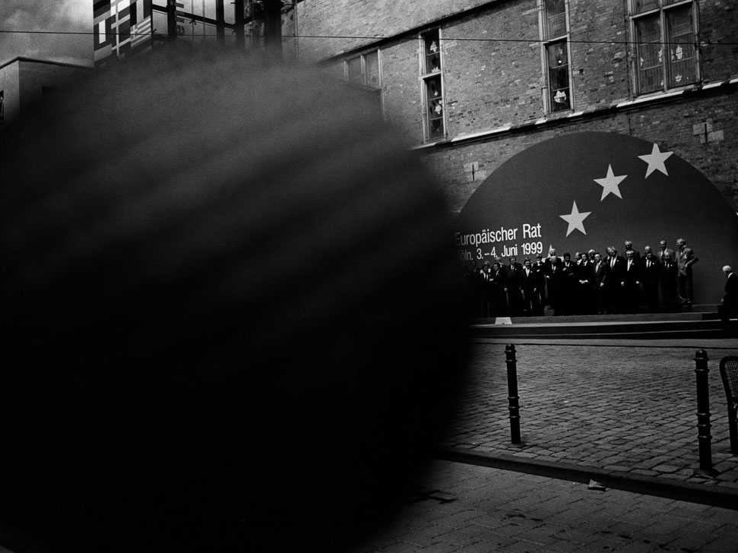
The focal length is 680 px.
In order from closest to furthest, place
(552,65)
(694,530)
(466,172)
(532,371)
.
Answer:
1. (466,172)
2. (694,530)
3. (532,371)
4. (552,65)

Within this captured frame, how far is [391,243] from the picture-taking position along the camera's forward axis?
1238 mm

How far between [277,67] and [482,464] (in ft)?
15.3

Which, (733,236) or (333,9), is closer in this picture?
(333,9)

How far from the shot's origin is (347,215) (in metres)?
1.23

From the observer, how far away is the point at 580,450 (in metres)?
5.53

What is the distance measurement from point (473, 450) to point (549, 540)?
5.20 ft

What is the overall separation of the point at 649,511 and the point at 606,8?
1676cm

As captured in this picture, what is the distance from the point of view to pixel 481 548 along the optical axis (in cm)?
361

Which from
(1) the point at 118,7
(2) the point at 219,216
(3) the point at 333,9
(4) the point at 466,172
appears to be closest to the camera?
(2) the point at 219,216

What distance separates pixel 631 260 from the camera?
1674cm

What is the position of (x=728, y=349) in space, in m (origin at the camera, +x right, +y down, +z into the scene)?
(6.47, 1.31, 12.22)

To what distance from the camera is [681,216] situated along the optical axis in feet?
55.1

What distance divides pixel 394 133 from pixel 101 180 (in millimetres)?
549

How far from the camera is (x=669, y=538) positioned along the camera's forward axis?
370 cm

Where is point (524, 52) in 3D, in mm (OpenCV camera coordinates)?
(4411, -6388, 19380)

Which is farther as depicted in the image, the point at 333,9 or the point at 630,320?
the point at 630,320

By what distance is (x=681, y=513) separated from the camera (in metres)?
4.11

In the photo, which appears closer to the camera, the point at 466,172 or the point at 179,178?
the point at 179,178

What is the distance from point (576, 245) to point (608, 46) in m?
5.32

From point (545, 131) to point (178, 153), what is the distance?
18939mm

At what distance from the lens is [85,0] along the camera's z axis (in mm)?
2262

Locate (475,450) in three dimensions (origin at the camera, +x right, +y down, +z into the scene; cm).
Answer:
(85, 139, 542)
